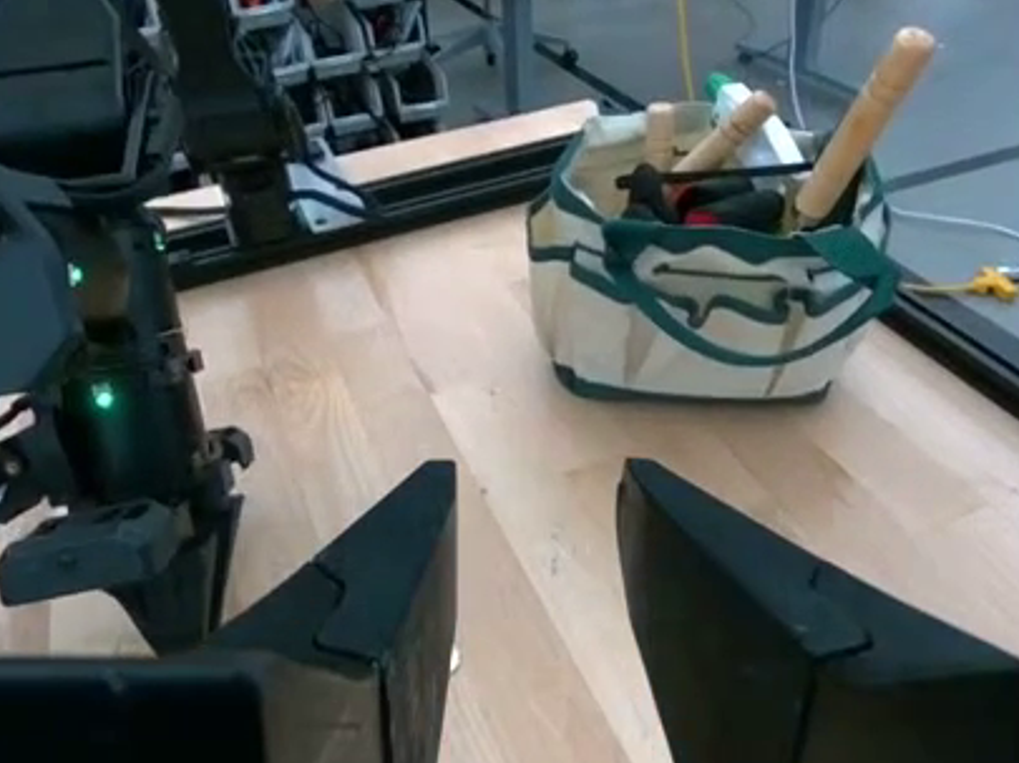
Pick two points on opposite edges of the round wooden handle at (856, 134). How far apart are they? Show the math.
Physical span ≈ 9.9 cm
Edges: (800, 223), (924, 30)
Apparent span = √((924 − 800)² + (223 − 30)²) = 229 px
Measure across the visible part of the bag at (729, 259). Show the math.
Physical span ≈ 18.2 cm
Edges: (528, 254), (890, 263)
Apparent span = √((890 − 528)² + (263 − 254)²) = 362 px
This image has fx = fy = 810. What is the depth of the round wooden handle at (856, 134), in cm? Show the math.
Distance = focal length × physical span ÷ apparent span = 810 × 9.9 ÷ 229 = 35.0 cm
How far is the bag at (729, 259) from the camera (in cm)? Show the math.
Distance = focal length × physical span ÷ apparent span = 810 × 18.2 ÷ 362 = 40.7 cm
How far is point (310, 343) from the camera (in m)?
0.582
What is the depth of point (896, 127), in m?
2.718
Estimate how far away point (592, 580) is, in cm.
40.0
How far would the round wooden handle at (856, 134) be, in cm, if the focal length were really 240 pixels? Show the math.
Distance = focal length × physical span ÷ apparent span = 240 × 9.9 ÷ 229 = 10.4 cm
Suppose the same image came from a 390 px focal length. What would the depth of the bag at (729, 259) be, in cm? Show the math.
Distance = focal length × physical span ÷ apparent span = 390 × 18.2 ÷ 362 = 19.6 cm
